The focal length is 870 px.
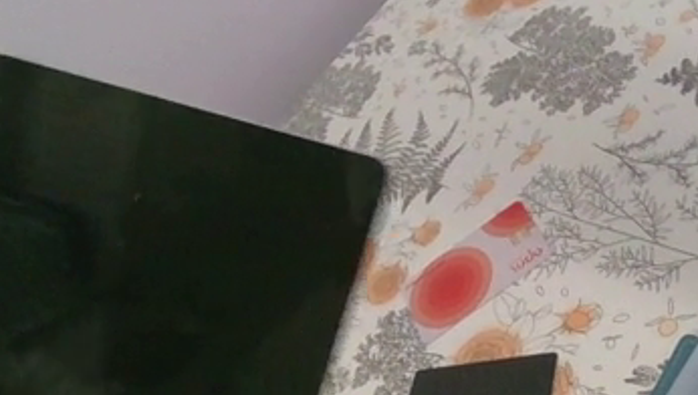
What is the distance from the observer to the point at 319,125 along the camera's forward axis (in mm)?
691

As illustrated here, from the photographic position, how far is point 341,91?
0.70 m

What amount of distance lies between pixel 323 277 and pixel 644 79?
40.6 cm

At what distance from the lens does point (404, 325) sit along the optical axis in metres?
0.48

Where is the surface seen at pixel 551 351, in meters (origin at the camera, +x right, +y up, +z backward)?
(0.097, -0.074, -0.405)

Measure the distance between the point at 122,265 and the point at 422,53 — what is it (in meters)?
0.56

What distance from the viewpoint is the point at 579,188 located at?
46.6cm

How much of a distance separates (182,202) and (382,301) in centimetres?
38.8

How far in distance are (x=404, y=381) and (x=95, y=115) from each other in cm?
35.4

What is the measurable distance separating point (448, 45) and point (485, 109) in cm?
9.7

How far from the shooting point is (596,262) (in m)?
0.42

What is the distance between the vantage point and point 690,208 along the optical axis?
40.6 centimetres

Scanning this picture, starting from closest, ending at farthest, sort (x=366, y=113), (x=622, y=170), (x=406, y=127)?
(x=622, y=170) → (x=406, y=127) → (x=366, y=113)

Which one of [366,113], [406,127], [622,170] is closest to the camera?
[622,170]

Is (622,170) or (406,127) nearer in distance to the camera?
(622,170)

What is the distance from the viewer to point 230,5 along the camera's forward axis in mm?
732

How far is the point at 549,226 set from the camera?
0.46 m

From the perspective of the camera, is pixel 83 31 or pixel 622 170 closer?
pixel 622 170

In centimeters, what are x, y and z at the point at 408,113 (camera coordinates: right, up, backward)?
(4.4, 5.8, -62.3)

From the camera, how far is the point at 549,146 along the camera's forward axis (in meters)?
0.51

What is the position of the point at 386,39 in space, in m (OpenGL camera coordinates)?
(0.033, 0.124, -0.716)

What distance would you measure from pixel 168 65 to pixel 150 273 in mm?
604
